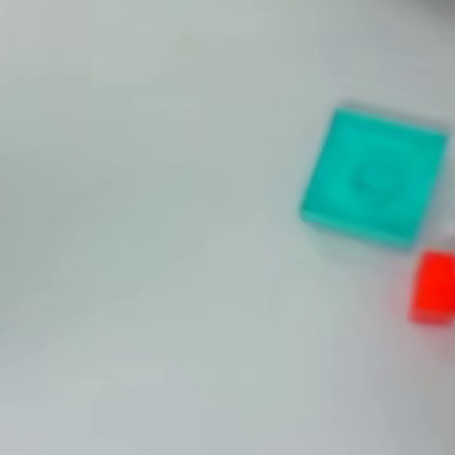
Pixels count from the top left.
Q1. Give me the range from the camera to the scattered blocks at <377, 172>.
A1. Approximately 11.8 in

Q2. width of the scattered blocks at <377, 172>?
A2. Approximately 1.3 in

